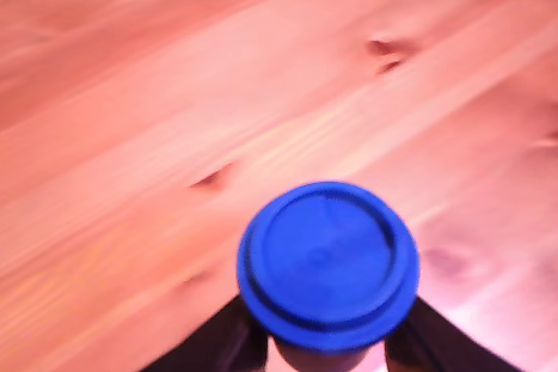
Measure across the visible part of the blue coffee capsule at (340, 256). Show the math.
True size ≈ 3.1 cm
Endpoints: (267, 330), (390, 207)
Size in the image = √((390 − 267)² + (330 − 207)²) = 174 px
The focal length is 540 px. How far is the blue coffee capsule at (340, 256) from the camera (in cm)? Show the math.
Depth = focal length × true size ÷ size in the image = 540 × 3.1 ÷ 174 = 9.6 cm
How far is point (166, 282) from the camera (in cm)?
27.9
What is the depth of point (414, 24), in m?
0.351
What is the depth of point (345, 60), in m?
0.338
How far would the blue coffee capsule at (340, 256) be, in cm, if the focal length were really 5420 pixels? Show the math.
Depth = focal length × true size ÷ size in the image = 5420 × 3.1 ÷ 174 = 96.6 cm
